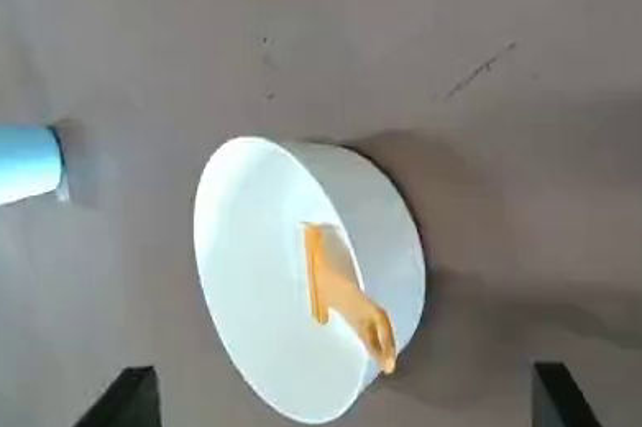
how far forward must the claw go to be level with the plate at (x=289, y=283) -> Around 5.9 inches
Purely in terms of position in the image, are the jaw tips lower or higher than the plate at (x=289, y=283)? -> Lower
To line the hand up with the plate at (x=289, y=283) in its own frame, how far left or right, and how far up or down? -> Left by 1.5 inches / down by 1.2 inches
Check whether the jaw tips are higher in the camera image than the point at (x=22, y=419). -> Yes
